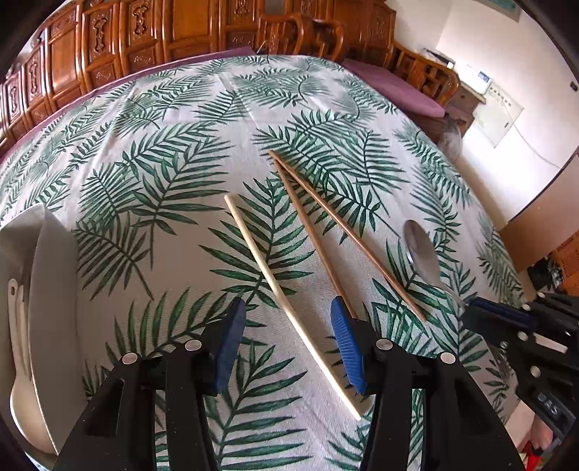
Looking through the camera, the spot at [468, 337] is about 14.6 centimeters away.
From the camera, the spot at [438, 105] is more distant than the pale chopstick at [275, 283] by 57.0 centimeters.
The distance from the camera to the spot at [319, 265] is 16.0 centimeters.
From the viewpoint of this photo, the spot at [98, 236] is 14.2 centimeters away.
The estimated depth of the spot at [144, 334] from the camera is 11.8 centimeters.
The photo places the spot at [150, 269] at a depth of 13.9 centimeters.
The 3D distance between the spot at [150, 269] and the spot at [319, 265] comes to 12.4 centimeters.
In this image, the depth of the spot at [356, 400] is roughly 11.7 centimeters.
